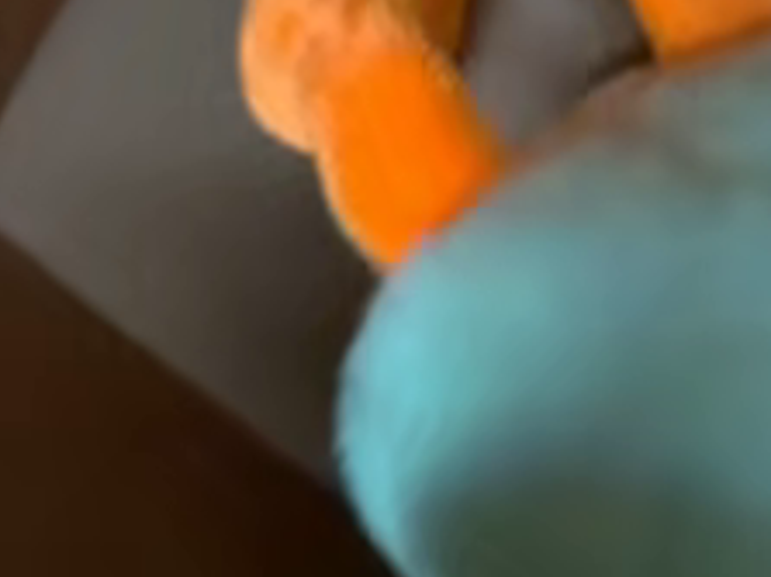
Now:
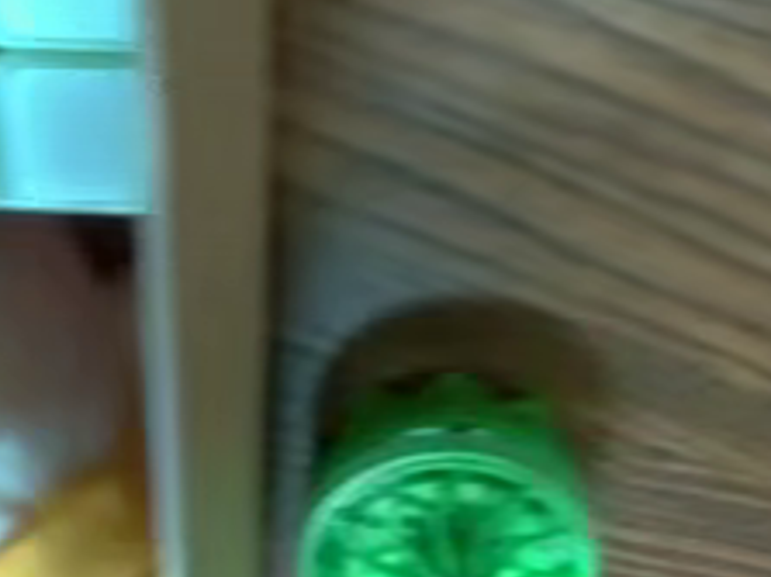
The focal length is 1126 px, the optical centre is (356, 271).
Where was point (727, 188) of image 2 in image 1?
out of view
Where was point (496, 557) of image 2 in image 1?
out of view
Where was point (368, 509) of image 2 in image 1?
out of view
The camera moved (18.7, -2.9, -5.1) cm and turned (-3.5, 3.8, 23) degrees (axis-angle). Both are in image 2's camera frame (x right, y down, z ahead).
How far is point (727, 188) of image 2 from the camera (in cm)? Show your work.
Match in image 1: out of view, so can't triangulate
Depth by eye ≈ 18.4 cm
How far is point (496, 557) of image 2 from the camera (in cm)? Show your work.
Match in image 1: out of view, so can't triangulate
Depth by eye ≈ 19.2 cm
